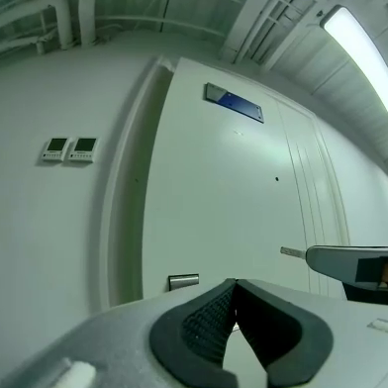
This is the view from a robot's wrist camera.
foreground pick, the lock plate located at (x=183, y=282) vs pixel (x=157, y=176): lock plate located at (x=183, y=282)
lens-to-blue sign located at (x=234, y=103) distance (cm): 55
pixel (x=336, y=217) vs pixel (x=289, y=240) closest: pixel (x=289, y=240)
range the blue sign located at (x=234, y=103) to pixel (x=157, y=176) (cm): 44
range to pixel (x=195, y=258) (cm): 33
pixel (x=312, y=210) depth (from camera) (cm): 50
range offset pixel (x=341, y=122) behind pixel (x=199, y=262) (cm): 76
